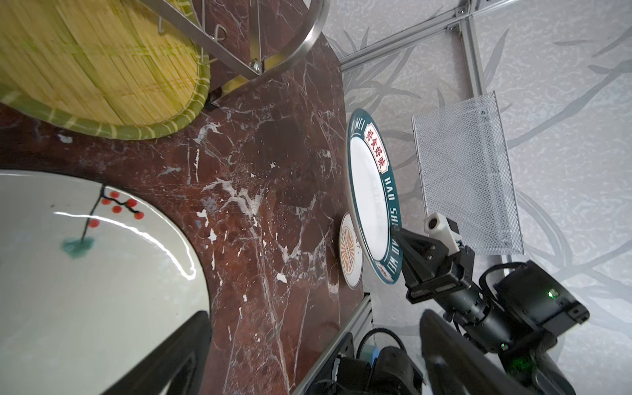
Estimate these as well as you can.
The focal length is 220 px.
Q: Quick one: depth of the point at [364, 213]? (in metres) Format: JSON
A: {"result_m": 0.285}
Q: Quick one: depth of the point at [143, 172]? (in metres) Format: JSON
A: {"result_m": 0.181}
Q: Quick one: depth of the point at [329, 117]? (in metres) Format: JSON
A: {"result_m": 0.583}
